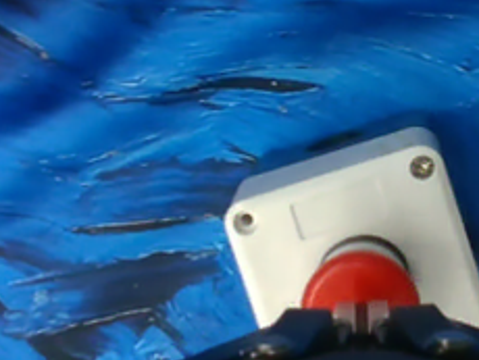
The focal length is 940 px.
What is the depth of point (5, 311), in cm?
37.1
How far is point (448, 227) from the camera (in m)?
0.295
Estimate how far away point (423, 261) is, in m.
0.296
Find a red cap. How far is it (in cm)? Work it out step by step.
Pixel: (359, 277)
Edges: (308, 280), (408, 277)
Span in the image = √((408 − 308)² + (280 − 277)²) = 100 px
Actual span ≈ 2.9 cm
Distance = focal length × actual span ÷ span in the image = 940 × 2.9 ÷ 100 = 27.3 cm
